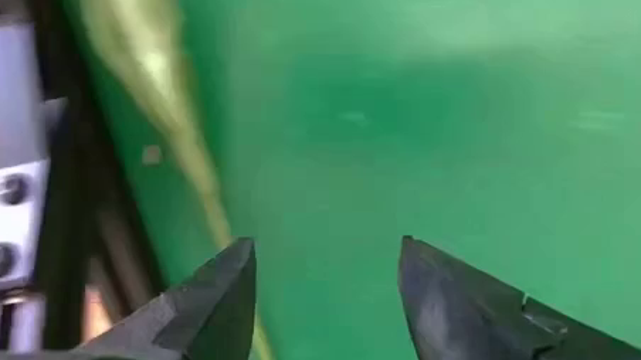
**Taking point (x=136, y=20) as the closer one, how much farther is point (x=628, y=302) (m)?**
Approx. 0.045 m

**Taking point (x=268, y=102) as the closer one, how much farther is point (x=288, y=275) (m)?**
Approx. 0.026 m

**How far does the camera sit from the thin green stem located at (x=172, y=104) (m)?**
Approx. 0.153 m

**i need the depth for point (x=545, y=216)
Measure in m.**
Approx. 0.171 m

**What's the camera's distance to point (x=134, y=124) (m)?**
Approx. 0.155 m

**Looking at this photo, what's the depth of point (x=616, y=156) (m)?**
Approx. 0.163 m

